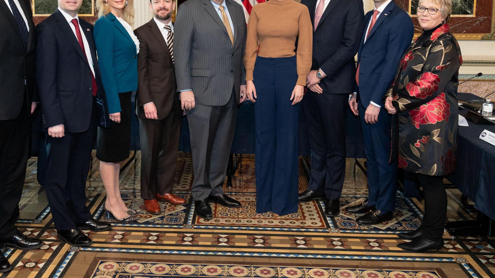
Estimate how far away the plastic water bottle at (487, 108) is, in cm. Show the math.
Edge pixels: (488, 99), (486, 116)
True size ≈ 12.3 cm
Size in the image = √((488 − 486)² + (116 − 99)²) = 17 px
Focal length ≈ 460 px
Depth = focal length × true size ÷ size in the image = 460 × 12.3 ÷ 17 = 332.8 cm
